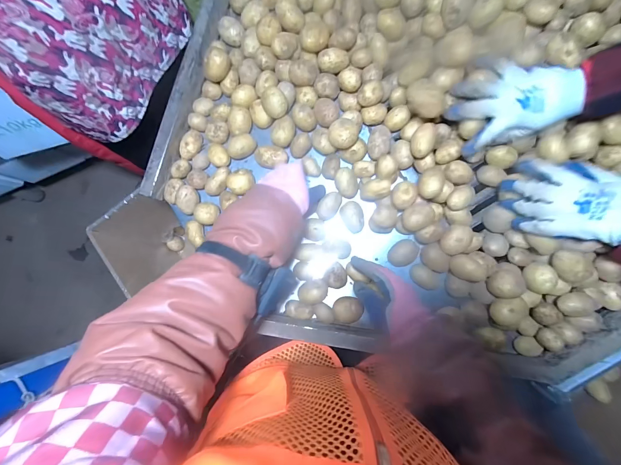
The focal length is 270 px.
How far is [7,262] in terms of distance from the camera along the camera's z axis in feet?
4.238

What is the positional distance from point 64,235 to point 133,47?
1.306m

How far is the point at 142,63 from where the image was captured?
1.953 feet

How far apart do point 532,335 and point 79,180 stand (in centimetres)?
177.6

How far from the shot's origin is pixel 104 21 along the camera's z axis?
1.633 ft

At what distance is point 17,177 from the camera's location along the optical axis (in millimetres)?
1069

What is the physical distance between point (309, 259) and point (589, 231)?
402 mm

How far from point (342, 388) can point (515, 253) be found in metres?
0.351

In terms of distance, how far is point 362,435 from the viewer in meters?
0.220

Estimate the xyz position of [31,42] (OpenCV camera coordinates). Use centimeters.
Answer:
(-46.2, -31.4, 45.4)

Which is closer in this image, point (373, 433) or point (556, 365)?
point (373, 433)

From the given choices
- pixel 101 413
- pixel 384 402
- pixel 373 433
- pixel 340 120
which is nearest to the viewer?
pixel 101 413

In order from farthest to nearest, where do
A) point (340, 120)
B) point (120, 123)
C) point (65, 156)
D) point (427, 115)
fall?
1. point (65, 156)
2. point (120, 123)
3. point (340, 120)
4. point (427, 115)

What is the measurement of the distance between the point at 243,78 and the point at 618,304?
74.4 cm

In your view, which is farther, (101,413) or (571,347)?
(571,347)

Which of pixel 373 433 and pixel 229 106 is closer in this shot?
pixel 373 433

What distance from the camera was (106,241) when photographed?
61.2 centimetres

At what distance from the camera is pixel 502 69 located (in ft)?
1.321

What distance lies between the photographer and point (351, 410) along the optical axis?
10.15 inches

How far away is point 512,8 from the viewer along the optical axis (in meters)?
0.430

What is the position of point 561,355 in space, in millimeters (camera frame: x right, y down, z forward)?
(393, 193, 430)

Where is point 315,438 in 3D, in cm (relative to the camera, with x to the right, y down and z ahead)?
(0.4, 16.7, 22.3)

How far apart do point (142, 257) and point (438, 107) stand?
29.34 inches
